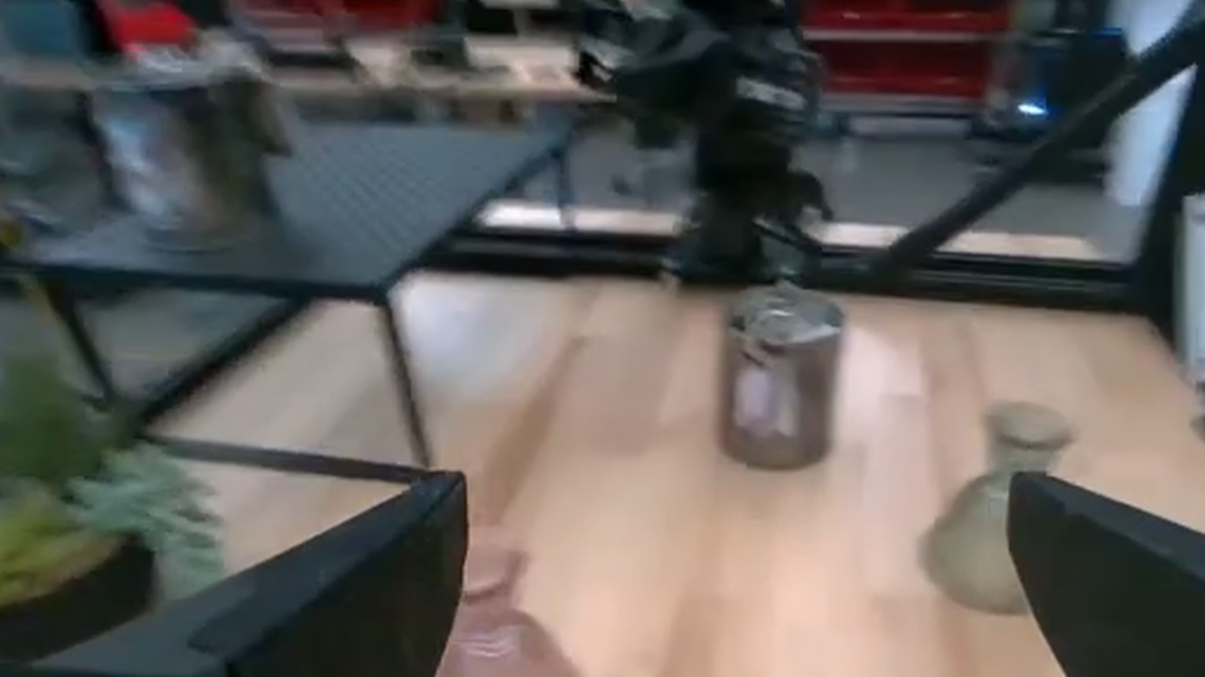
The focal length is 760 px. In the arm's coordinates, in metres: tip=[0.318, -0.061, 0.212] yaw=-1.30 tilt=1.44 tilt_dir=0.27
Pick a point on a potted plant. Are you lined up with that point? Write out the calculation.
Potted plant: at (78, 528)
Spot straight below the gripper: below the image
Offset right in the image ≈ -0.272 m
Offset up in the image ≈ 0.173 m
Image right, in the arm's axes = (cos(yaw), sin(yaw)) = (cos(-1.30), sin(-1.30)) = (0.267, -0.964)
Image up, in the arm's axes = (-sin(yaw), cos(yaw)) = (0.964, 0.267)
Move = offset right · image right + offset up · image up = -0.272 · (0.267, -0.964) + 0.173 · (0.964, 0.267) = (0.094, 0.308) m
Goal = tip + move = (0.318, -0.061) + (0.094, 0.308) = (0.412, 0.247) m
Distance to move = √(0.094² + 0.308²) = 0.322 m
Lined up (within 0.02 m)? 0.322 ≥ 0.02, so no
